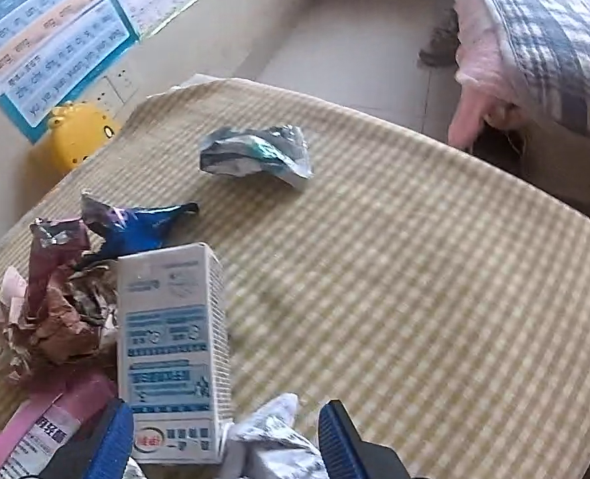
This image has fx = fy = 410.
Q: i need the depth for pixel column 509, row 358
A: 20.3 centimeters
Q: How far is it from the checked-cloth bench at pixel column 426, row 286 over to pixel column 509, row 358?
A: 6.8 centimeters
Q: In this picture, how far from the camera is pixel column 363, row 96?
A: 119.4 centimeters
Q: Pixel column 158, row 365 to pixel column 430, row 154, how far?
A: 25.6 centimeters
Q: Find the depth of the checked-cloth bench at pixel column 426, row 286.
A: 24.5 centimeters
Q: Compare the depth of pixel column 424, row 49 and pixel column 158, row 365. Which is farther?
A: pixel column 424, row 49
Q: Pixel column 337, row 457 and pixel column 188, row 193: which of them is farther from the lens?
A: pixel column 188, row 193
